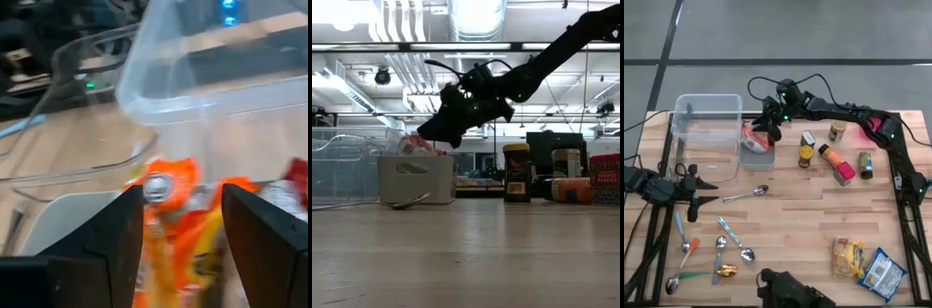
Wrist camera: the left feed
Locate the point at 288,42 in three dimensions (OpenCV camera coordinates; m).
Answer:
(0.195, -0.161, 0.390)

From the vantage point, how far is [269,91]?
12.5 cm

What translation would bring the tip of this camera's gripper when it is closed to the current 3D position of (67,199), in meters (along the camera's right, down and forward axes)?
(-0.080, 0.017, 0.104)

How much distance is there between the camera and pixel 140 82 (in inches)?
6.86

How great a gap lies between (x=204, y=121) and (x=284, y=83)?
4.1 cm

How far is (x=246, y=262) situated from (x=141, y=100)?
0.098 m

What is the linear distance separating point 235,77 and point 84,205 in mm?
290

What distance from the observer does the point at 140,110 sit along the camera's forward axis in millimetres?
146

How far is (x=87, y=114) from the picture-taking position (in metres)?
0.449

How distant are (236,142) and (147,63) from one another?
16.2 centimetres

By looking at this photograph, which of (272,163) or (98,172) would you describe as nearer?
(272,163)

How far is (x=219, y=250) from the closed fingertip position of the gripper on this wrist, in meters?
0.033

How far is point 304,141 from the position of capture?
28.4 centimetres

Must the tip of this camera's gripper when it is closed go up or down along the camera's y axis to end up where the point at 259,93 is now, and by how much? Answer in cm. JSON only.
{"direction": "up", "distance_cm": 4.5}

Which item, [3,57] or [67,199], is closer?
[67,199]

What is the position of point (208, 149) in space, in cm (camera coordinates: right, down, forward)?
(6.4, -0.6, 31.7)

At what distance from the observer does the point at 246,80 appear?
386 mm

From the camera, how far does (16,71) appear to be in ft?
1.026

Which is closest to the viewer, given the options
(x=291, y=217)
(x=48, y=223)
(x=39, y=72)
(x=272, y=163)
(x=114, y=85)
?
(x=291, y=217)

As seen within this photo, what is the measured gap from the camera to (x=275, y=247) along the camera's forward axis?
0.215ft

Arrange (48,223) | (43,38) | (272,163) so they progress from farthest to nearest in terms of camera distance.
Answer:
(43,38) → (272,163) → (48,223)

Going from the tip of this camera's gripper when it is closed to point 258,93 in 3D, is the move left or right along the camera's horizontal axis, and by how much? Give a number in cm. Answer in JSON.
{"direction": "right", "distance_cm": 3.4}

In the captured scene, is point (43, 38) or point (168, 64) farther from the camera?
point (43, 38)

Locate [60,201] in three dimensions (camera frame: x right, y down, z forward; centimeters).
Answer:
(-7.1, 3.6, 21.3)

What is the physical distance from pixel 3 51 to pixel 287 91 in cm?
28.5

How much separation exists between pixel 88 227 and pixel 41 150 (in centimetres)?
37.8

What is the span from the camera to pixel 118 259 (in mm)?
67
